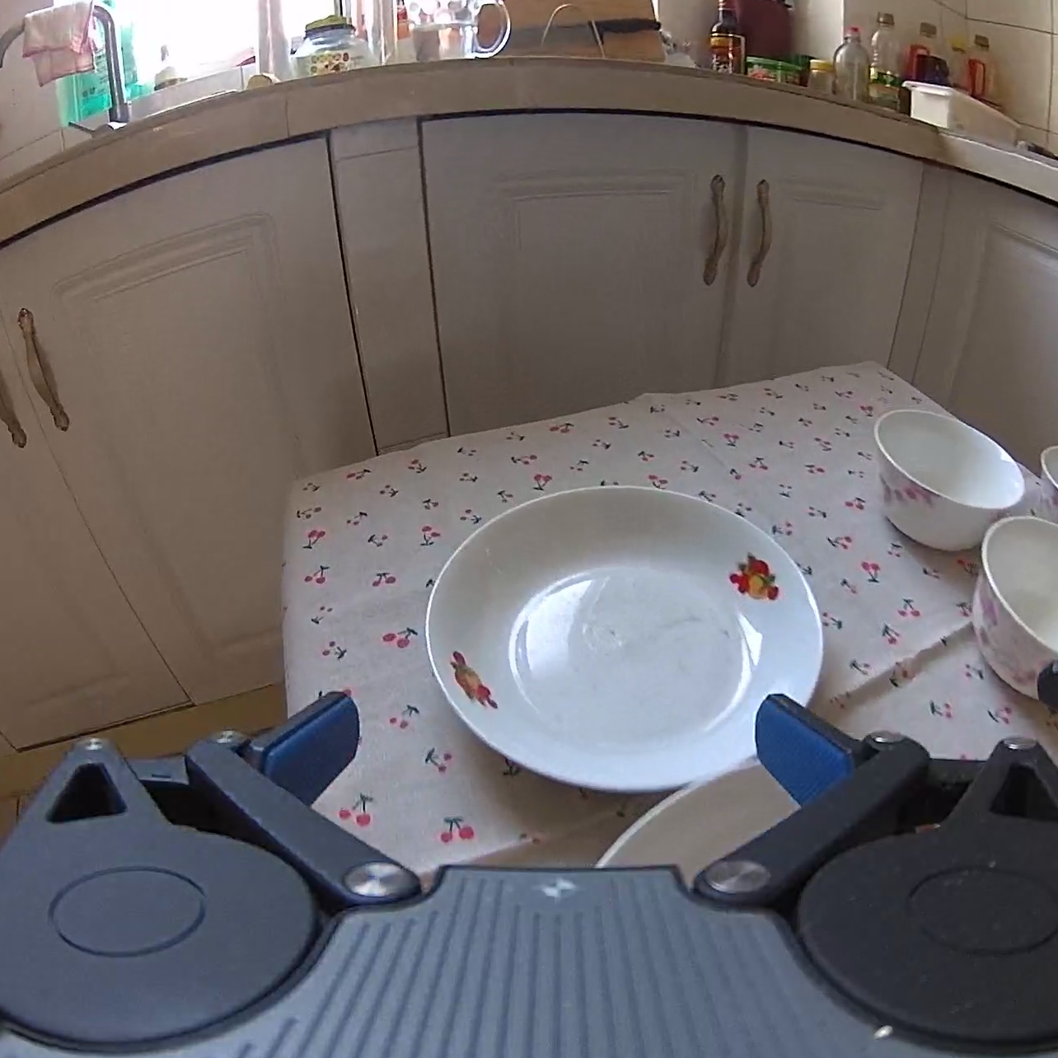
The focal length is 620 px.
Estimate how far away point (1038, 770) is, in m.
0.068
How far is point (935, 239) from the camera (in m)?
0.735
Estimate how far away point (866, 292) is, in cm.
80.5
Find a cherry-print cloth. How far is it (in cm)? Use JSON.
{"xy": [781, 451], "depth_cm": 42.8}
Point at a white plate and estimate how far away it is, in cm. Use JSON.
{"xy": [612, 638], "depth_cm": 30.3}
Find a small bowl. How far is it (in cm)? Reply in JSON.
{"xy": [951, 481], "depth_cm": 37.1}
